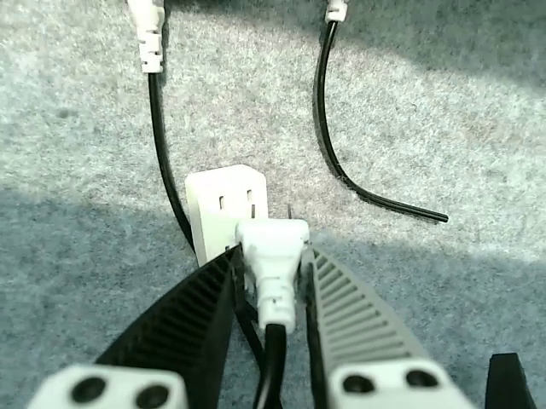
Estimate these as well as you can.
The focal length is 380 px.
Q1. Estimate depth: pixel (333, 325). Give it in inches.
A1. 3.7 inches

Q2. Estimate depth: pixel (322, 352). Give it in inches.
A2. 3.4 inches

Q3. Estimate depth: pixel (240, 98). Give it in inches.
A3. 6.6 inches

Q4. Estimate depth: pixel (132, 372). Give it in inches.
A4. 3.0 inches

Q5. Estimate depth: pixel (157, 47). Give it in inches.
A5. 5.8 inches

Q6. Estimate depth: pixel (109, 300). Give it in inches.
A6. 7.1 inches

